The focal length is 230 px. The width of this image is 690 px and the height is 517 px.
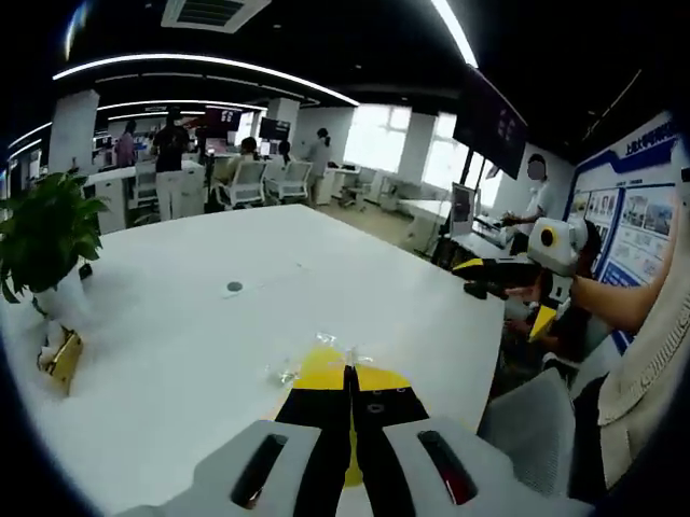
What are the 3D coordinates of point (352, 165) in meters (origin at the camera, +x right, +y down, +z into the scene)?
(0.069, -2.271, 5.264)

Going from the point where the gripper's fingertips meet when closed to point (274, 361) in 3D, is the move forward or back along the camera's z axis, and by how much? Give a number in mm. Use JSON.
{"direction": "forward", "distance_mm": 231}

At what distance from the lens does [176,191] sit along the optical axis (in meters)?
2.060

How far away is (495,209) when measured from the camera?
381.7cm

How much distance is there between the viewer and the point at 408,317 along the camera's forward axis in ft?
1.816

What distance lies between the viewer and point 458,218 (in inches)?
38.14

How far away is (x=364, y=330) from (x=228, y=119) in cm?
348.0

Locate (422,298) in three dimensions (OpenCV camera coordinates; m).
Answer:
(0.216, 0.120, 0.648)

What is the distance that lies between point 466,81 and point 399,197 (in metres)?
4.483

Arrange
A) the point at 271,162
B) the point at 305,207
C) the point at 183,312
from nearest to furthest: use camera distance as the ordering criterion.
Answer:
the point at 183,312
the point at 305,207
the point at 271,162

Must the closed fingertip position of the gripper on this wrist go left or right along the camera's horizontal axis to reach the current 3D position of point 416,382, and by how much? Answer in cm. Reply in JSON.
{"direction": "right", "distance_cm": 12.9}

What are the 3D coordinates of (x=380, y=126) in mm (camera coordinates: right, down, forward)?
(756, -3230, 4907)

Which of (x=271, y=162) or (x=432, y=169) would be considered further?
(x=432, y=169)

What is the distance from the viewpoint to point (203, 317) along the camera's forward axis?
1.291ft

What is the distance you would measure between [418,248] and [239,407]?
3.333 m

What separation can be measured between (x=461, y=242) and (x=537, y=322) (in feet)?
2.700

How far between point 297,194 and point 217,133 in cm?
158.2

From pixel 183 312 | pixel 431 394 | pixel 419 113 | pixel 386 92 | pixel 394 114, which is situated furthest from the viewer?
pixel 394 114

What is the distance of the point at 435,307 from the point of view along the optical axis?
2.032 feet

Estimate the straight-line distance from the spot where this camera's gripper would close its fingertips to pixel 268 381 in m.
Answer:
0.273

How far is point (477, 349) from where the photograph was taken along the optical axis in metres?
0.474

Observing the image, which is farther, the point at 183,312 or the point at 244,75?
the point at 244,75

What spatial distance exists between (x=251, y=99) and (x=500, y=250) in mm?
7189

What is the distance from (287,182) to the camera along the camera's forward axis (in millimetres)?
3005

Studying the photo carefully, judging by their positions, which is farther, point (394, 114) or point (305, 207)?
point (394, 114)

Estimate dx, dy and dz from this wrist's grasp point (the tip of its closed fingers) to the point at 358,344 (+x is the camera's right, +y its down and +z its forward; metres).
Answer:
(0.021, 0.123, 0.316)

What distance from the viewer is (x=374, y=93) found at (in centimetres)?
431.9
